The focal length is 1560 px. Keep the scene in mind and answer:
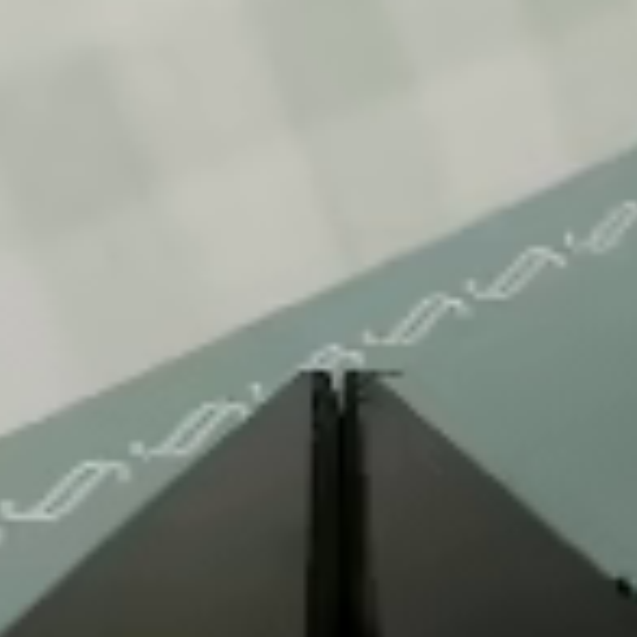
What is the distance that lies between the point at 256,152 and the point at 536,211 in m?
0.09

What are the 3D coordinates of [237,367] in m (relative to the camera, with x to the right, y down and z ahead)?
(-0.020, 0.012, 0.396)

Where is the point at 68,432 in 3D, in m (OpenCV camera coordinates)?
(-0.060, 0.027, 0.378)

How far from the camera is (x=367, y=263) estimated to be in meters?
0.41

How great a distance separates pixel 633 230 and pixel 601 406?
0.168ft

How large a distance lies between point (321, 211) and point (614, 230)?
93mm

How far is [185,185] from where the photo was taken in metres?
0.39

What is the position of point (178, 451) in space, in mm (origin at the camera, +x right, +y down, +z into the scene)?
(-34, 33, 390)

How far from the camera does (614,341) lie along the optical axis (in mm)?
446

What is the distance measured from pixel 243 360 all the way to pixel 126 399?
0.105 feet

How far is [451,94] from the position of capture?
1.373 ft

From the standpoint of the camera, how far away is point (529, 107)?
42.9 centimetres

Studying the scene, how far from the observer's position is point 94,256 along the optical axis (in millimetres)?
378

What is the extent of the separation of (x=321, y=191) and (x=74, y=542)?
0.11m

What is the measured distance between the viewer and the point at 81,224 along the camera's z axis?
1.234 feet

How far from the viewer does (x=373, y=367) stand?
1.354 feet

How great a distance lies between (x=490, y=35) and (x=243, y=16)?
2.89 inches

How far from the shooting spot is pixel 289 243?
15.74 inches
